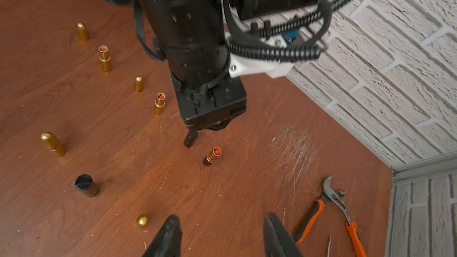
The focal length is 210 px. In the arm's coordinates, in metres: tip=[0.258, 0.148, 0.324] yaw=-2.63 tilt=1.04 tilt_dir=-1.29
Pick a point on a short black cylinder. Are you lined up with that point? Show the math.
Short black cylinder: pixel (85, 185)
Where the gripper would land if lowered straight down: (157, 237)
Error right in the picture: about -0.109 m
Error up in the picture: about 0.054 m
Picture right, in the arm's axes = (cos(yaw), sin(yaw)) = (cos(-2.63), sin(-2.63)) = (-0.872, -0.490)
Picture up, in the arm's axes = (-sin(yaw), cos(yaw)) = (0.490, -0.872)
Move = error right * picture right + error up * picture up = -0.109 * (-0.872, -0.490) + 0.054 * (0.490, -0.872) = (0.122, 0.006) m
Goal = tip + move = (0.258, 0.148) + (0.122, 0.006) = (0.380, 0.154) m
Length of the move = sqrt(0.122^2 + 0.006^2) = 0.122 m
Lined up (within 0.02 m)? 0.122 >= 0.02, so no
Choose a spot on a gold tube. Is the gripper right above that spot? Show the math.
Gold tube: pixel (104, 52)
Where the gripper would land if lowered straight down: (157, 237)
Error right in the picture: about -0.151 m
Error up in the picture: about 0.283 m
Picture right, in the arm's axes = (cos(yaw), sin(yaw)) = (cos(-2.63), sin(-2.63)) = (-0.872, -0.490)
Picture up, in the arm's axes = (-sin(yaw), cos(yaw)) = (0.490, -0.872)
Move = error right * picture right + error up * picture up = -0.151 * (-0.872, -0.490) + 0.283 * (0.490, -0.872) = (0.270, -0.173) m
Goal = tip + move = (0.258, 0.148) + (0.270, -0.173) = (0.528, -0.025) m
Length of the move = sqrt(0.270^2 + (-0.173)^2) = 0.321 m
Lined up (within 0.02 m)? 0.321 >= 0.02, so no
